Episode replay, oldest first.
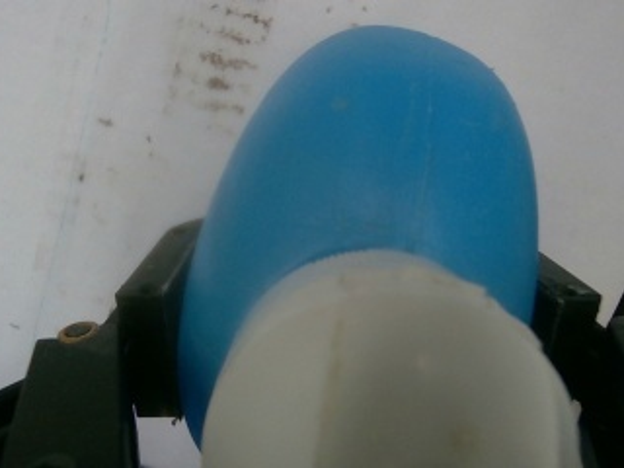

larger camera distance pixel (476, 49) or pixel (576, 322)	pixel (476, 49)
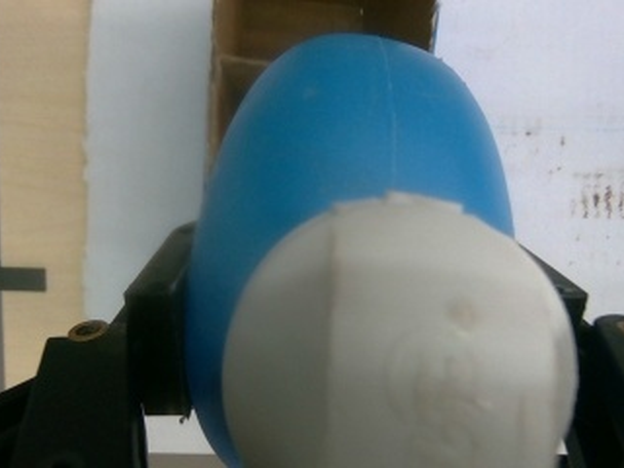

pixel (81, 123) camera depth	13.7 inches
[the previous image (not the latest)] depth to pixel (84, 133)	8.3 inches
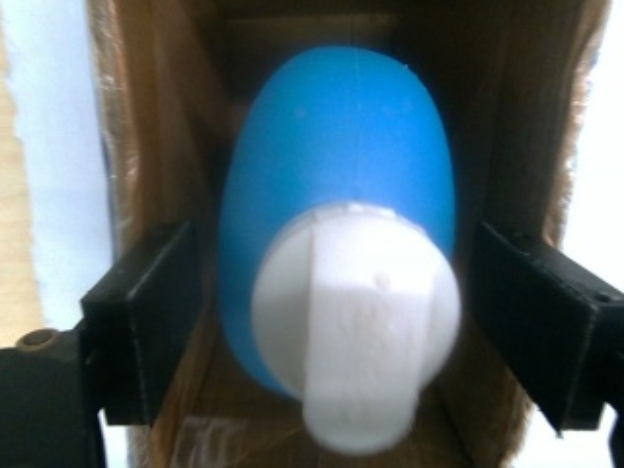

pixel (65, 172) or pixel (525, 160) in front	pixel (525, 160)
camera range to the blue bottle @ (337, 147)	3.4 inches
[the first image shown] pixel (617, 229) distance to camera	8.9 inches
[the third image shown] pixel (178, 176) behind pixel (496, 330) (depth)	1.0 inches
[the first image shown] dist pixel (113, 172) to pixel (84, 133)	0.9 inches
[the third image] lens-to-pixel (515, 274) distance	3.2 inches
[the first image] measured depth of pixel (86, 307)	8.9 inches
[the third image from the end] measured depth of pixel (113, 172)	8.4 inches
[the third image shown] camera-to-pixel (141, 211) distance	3.2 inches
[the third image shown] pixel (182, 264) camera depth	3.4 inches
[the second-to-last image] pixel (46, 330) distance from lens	14.5 inches
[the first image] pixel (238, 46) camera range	8.1 inches
